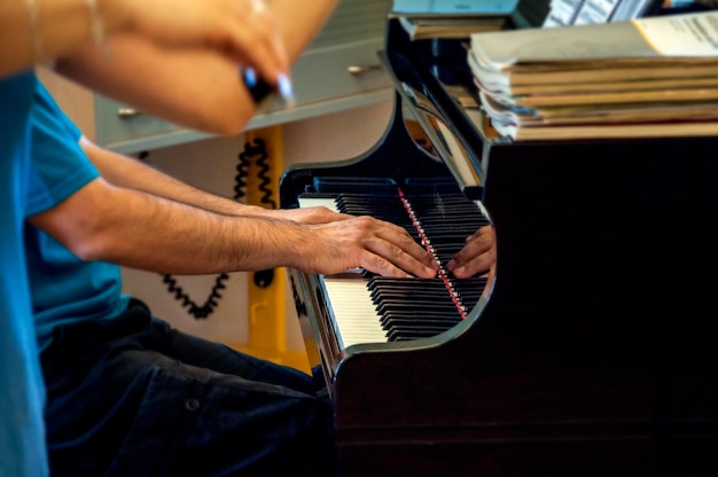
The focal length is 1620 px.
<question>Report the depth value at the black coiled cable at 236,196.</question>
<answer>14.0 ft</answer>
